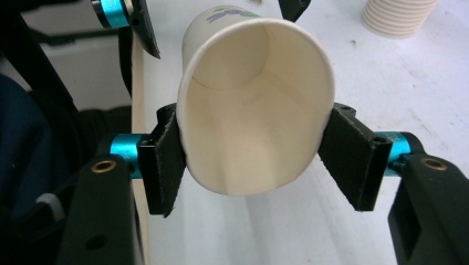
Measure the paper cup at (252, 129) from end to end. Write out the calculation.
Real size ≈ 7.0 cm
Opposite edges: (246, 195), (263, 18)
Size in the image = √((263 − 246)² + (195 − 18)²) = 178 px
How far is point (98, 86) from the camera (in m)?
1.07
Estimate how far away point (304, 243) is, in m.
0.17
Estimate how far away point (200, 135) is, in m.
0.11
